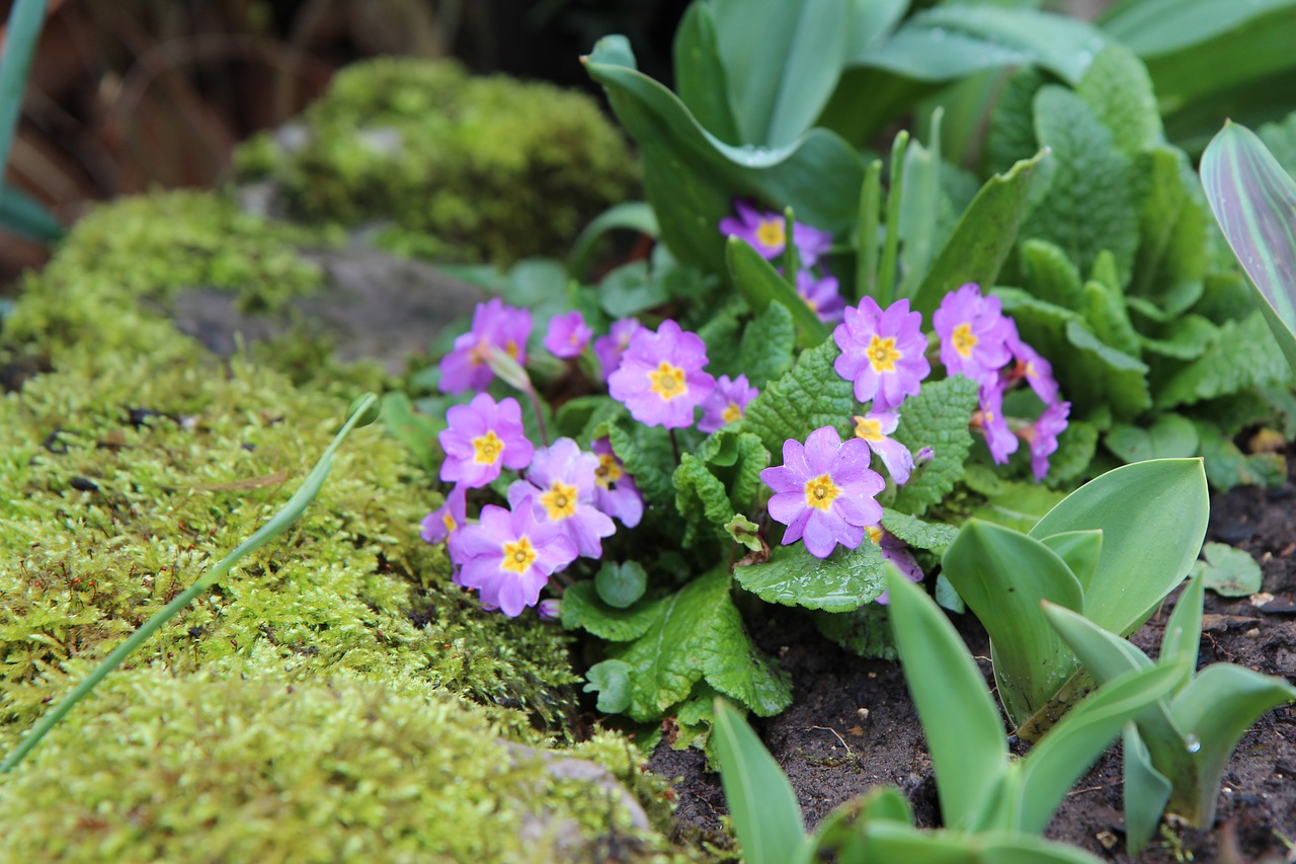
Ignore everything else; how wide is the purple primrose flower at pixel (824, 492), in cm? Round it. 3 cm
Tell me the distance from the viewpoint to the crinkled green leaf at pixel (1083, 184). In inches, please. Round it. 15 in
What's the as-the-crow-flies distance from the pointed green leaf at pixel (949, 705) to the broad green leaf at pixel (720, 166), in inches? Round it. 8 in
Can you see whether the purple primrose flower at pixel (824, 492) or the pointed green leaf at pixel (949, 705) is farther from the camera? the purple primrose flower
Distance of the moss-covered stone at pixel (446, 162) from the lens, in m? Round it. 0.53 m
